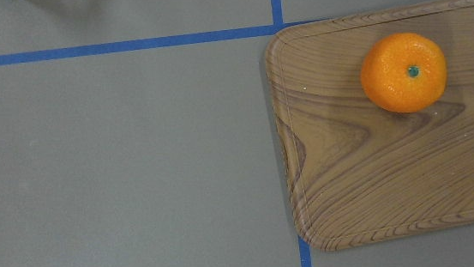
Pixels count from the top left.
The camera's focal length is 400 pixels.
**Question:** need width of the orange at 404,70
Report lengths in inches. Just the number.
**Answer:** 2.8

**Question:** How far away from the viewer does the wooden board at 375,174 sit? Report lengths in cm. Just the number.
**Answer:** 37.8

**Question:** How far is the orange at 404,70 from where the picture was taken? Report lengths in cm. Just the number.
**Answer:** 33.6

